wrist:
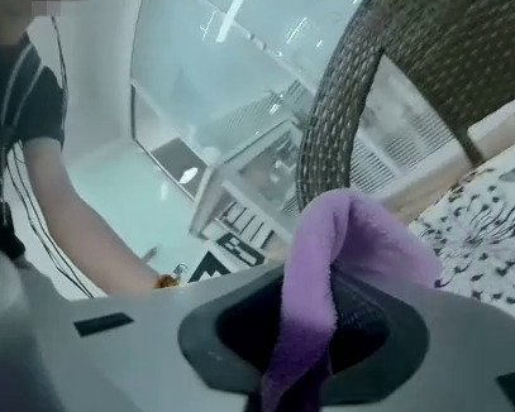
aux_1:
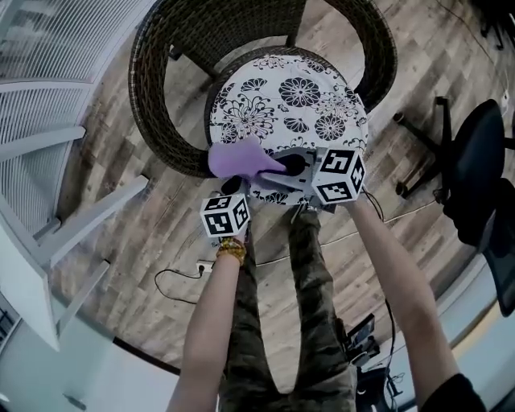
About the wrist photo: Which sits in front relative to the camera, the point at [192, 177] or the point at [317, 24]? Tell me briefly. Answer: It's the point at [317, 24].
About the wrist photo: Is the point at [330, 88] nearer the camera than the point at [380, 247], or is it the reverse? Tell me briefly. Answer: The point at [380, 247] is nearer the lens.
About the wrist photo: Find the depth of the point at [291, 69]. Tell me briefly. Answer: It's about 87.0 centimetres away.
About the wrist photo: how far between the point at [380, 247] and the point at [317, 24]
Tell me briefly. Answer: It's about 106.2 centimetres.
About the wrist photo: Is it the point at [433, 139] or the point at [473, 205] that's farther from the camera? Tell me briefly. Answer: The point at [433, 139] is further.
